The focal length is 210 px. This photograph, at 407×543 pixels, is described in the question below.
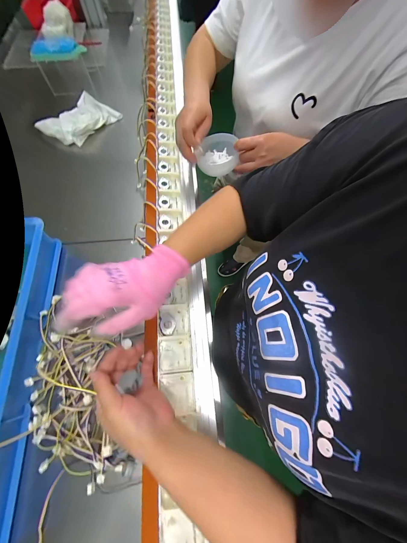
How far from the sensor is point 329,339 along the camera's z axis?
0.614ft

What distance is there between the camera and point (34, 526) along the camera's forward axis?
0.381 metres

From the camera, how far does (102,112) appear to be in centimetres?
74.4

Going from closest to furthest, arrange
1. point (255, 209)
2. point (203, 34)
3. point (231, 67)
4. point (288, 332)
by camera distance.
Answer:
point (288, 332) < point (255, 209) < point (203, 34) < point (231, 67)

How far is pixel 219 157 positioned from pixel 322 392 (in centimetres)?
46.4

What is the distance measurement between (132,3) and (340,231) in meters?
1.738

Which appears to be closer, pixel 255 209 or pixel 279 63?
pixel 255 209

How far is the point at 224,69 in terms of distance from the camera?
0.536 meters

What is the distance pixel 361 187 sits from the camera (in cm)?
17.3

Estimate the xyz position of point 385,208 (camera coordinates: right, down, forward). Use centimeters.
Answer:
(13.7, -4.7, 16.1)

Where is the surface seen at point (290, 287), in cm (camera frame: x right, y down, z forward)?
(8.9, 1.6, 21.8)

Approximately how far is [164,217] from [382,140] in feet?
1.139

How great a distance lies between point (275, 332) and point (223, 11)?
2.130 feet

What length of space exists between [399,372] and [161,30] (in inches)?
43.48

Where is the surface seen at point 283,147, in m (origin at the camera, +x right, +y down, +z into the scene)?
(0.150, -0.232, 0.400)

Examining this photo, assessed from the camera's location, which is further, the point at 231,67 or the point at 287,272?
the point at 231,67

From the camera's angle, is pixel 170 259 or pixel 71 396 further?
pixel 71 396

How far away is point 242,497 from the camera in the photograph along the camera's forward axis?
0.208 m

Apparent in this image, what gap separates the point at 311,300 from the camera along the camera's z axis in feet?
0.666

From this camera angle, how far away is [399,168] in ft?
0.510

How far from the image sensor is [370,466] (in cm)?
14.3

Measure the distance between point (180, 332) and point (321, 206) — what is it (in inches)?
10.55

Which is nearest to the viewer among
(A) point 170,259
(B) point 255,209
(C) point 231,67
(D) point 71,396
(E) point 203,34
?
(A) point 170,259
